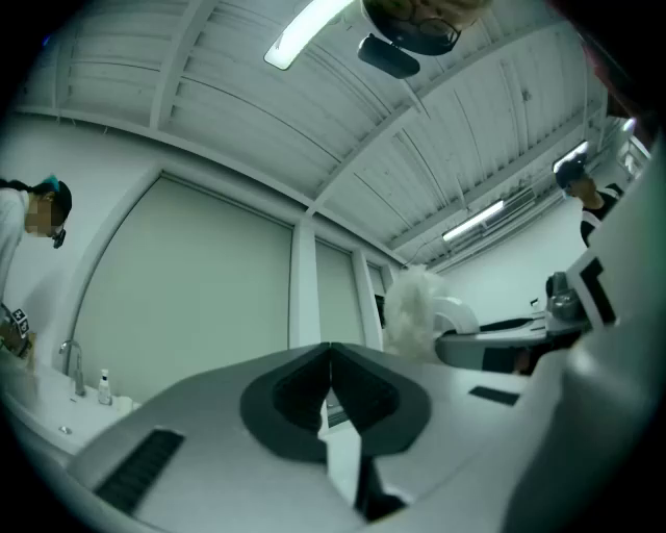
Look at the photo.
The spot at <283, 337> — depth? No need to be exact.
around 117 cm

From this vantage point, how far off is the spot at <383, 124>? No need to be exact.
around 108 cm

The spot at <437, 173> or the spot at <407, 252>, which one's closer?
the spot at <437, 173>

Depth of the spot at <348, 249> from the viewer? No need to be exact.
around 229 cm

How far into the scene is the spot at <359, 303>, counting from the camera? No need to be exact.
around 199 cm

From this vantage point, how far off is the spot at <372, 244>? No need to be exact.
around 243 cm

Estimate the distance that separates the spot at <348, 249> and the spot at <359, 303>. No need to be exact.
around 80 cm

